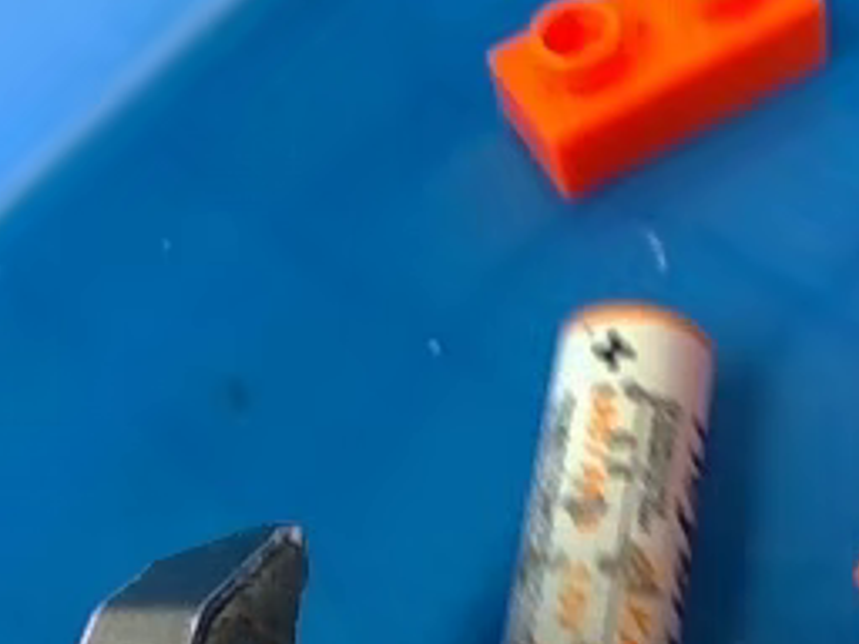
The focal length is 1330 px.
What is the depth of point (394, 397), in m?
0.14
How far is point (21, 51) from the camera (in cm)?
15.1
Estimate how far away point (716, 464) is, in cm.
12.3
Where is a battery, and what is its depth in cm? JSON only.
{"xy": [612, 504], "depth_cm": 11.1}
